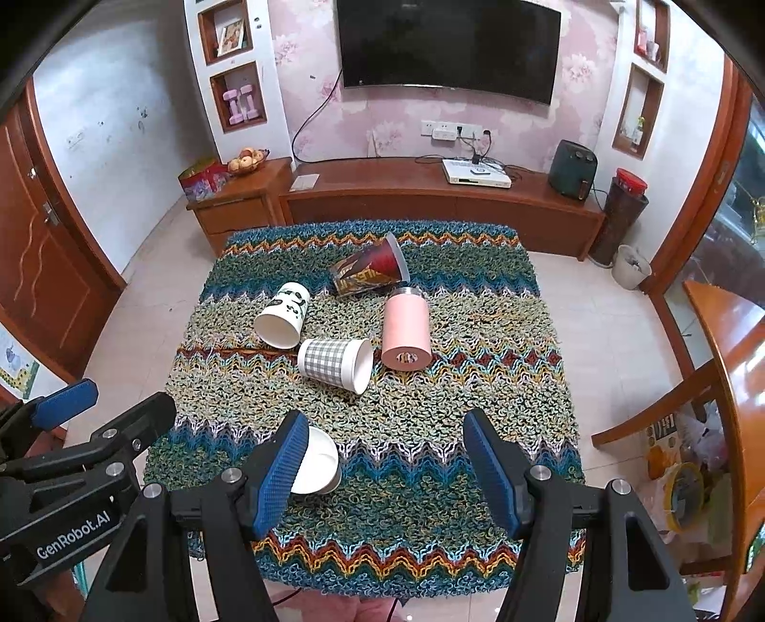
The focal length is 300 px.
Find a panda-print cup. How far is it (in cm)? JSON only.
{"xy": [280, 322], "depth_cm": 39.1}
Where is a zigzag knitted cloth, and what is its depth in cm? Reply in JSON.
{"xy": [405, 527], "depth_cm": 29.6}
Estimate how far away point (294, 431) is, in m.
0.100
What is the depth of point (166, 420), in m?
0.106
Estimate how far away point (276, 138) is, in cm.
125.4
